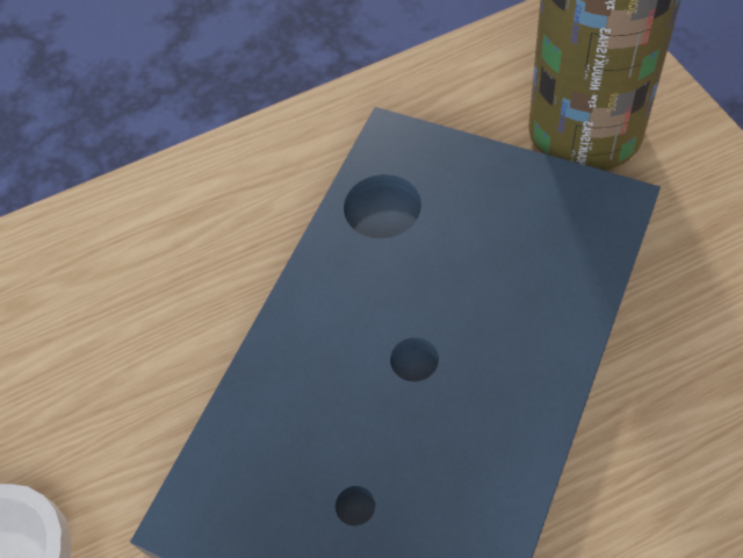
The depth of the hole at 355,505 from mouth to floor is 0.8 cm.
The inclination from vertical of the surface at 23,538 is 90 deg.
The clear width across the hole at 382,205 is 3.4 cm.
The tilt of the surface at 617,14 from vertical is 0 deg.
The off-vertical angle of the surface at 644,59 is 0 deg.
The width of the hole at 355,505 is 1.5 cm.
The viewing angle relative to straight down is 31 deg.
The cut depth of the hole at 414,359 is 1.0 cm.
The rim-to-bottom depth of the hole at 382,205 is 0.9 cm.
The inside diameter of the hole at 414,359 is 1.9 cm.
